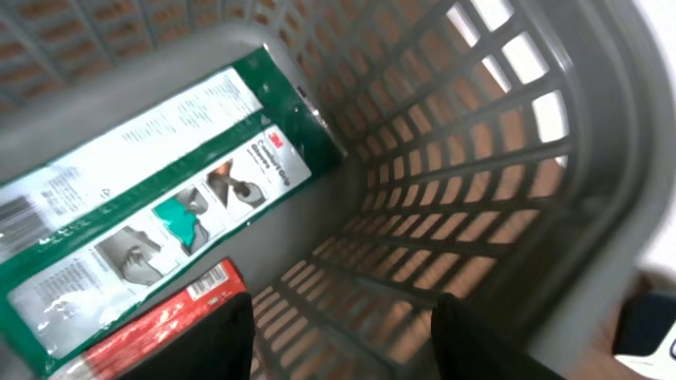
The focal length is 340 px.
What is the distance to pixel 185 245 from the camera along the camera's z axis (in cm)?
29.2

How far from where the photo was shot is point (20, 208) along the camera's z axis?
260 mm

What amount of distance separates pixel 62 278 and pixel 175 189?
105 millimetres

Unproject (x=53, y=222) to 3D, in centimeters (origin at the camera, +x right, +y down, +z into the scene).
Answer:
(-22.4, 2.5, 26.4)

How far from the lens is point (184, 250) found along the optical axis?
0.954 feet

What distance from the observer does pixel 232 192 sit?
0.31 m

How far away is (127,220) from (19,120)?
101 millimetres

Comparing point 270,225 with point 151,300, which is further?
point 270,225

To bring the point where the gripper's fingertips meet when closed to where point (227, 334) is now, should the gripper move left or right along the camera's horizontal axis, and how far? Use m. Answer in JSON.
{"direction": "left", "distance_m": 0.026}

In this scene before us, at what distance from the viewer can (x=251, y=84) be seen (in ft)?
1.08

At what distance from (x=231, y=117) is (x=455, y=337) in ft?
0.97

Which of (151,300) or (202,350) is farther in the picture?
(151,300)

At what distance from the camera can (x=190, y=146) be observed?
30.5 cm

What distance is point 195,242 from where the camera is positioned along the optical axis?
29.5cm

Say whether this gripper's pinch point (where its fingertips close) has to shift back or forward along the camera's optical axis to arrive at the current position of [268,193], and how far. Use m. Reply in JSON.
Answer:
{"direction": "forward", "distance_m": 0.228}

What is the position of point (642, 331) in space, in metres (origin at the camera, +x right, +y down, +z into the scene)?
(0.431, 0.202, 0.484)

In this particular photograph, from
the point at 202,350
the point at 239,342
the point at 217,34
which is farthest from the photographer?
the point at 217,34

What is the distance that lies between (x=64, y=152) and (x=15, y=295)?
112 mm

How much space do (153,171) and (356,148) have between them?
7.41 inches

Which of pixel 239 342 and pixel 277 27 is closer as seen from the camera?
pixel 239 342

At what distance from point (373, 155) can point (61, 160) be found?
264 mm

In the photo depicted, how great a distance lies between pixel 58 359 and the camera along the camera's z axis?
0.831ft

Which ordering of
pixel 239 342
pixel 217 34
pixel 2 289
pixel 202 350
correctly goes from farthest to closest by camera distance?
pixel 217 34, pixel 2 289, pixel 239 342, pixel 202 350

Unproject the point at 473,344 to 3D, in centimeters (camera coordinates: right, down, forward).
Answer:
(2.6, 3.0, 6.6)

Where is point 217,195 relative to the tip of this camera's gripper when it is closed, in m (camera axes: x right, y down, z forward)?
(-0.110, -0.029, 0.212)

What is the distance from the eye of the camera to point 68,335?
25.6 cm

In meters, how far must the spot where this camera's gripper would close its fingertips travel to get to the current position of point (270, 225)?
0.24
